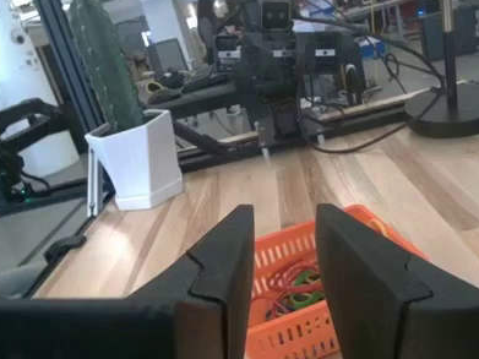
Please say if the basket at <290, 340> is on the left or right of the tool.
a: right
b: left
a
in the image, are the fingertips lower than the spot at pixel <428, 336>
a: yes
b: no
b
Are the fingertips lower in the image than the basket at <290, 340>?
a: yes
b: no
b
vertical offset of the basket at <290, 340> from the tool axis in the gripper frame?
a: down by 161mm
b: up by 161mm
a
